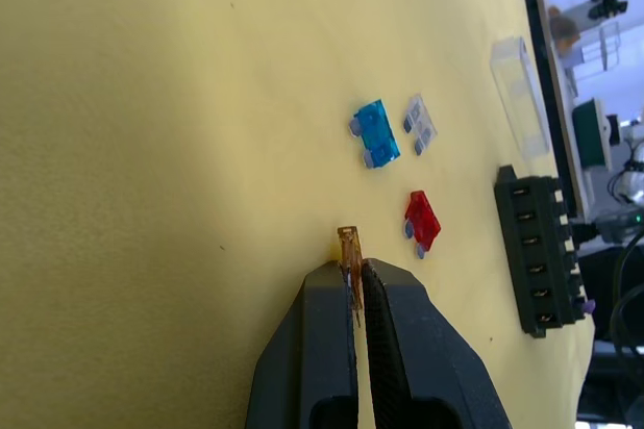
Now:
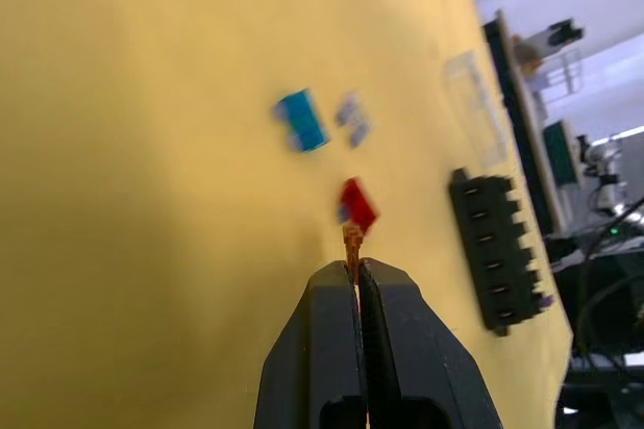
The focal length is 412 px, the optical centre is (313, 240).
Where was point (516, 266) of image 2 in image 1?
[559, 270]
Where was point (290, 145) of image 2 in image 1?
[364, 161]
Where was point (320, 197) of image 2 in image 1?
[389, 214]
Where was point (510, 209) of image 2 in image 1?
[557, 211]
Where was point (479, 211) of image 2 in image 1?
[526, 213]
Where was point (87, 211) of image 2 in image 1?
[189, 258]
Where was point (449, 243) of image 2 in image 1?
[494, 245]
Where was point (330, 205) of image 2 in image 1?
[397, 222]
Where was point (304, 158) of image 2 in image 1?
[377, 174]
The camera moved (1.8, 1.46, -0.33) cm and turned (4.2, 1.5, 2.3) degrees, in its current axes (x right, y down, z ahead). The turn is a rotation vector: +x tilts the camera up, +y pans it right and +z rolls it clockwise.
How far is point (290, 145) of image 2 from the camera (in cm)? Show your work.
Match in image 1: (364, 161)
Lens distortion: small
Without the rotation = (364, 161) rotated by (-4.2, -1.5, -2.3) degrees = (350, 190)
Shift in x = 350 - 290 = 60 px
Pixels from centre = 350 - 313 = 37 px
Depth = (focal length × move right - pixels from centre × move ahead) / shift = (412 × 1.8 - 37 × (-0.33)) / 60 = (741.6 - (-12.21)) / 60 = 753.81 / 60 = 12.6 cm
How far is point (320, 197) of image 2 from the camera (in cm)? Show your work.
Match in image 1: (389, 214)
Lens distortion: small
Without the rotation = (389, 214) rotated by (-4.2, -1.5, -2.3) degrees = (377, 241)
Shift in x = 377 - 320 = 57 px
Pixels from centre = 377 - 313 = 64 px
Depth = (focal length × move right - pixels from centre × move ahead) / shift = (412 × 1.8 - 64 × (-0.33)) / 57 = (741.6 - (-21.12)) / 57 = 762.72 / 57 = 13.4 cm
